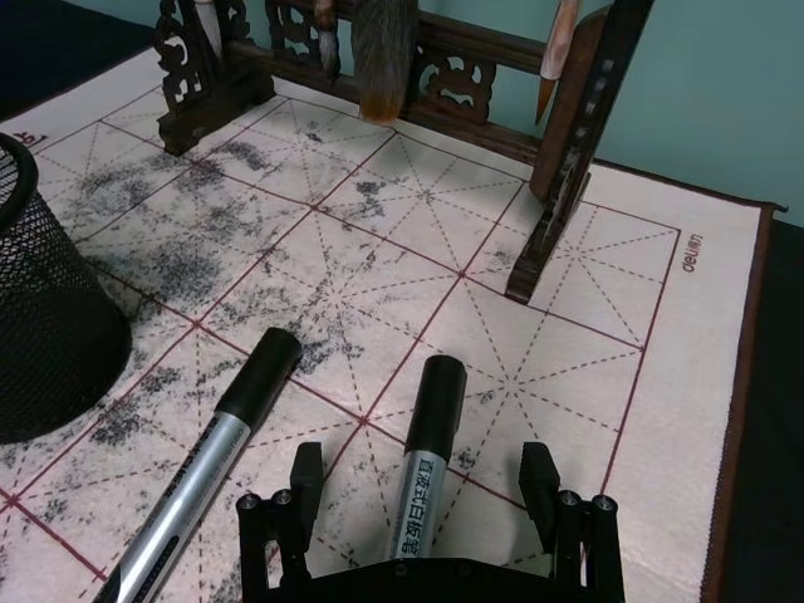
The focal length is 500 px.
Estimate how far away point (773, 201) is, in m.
0.32
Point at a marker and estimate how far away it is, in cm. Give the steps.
Position in the image: (244, 407)
Edges: (183, 462), (218, 484)
Size in the image = √((218 - 183)² + (484 - 462)²) = 41 px
Physical size ≈ 1.6 cm
Depth = focal length × physical size / size in the image = 500 × 1.6 / 41 = 19.5 cm
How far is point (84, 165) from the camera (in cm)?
32.7
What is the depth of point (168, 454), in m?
0.20
